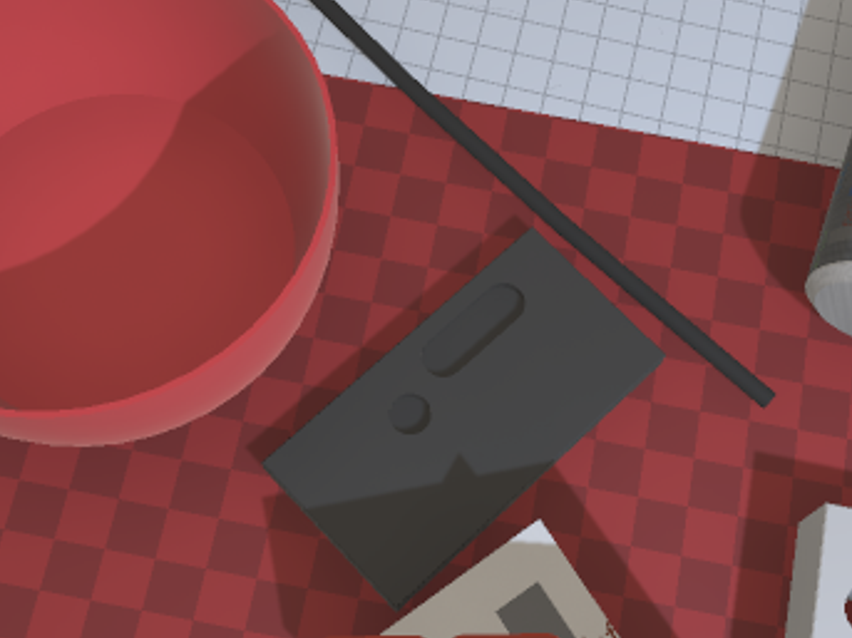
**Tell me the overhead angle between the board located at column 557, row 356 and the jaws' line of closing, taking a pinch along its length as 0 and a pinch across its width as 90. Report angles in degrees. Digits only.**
43

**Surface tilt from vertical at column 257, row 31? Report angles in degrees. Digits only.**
4

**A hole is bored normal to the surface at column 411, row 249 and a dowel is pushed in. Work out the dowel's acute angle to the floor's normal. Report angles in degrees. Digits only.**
0

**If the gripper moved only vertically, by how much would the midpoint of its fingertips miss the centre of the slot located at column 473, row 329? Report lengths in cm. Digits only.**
15

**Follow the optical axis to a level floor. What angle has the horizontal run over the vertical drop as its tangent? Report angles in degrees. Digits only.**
20

